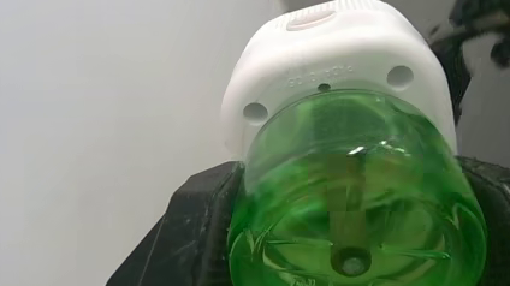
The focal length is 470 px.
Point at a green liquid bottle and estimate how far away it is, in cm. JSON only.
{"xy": [357, 239], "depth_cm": 8.1}
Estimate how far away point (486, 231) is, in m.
0.077
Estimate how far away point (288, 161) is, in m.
0.080
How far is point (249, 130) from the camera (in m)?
0.110
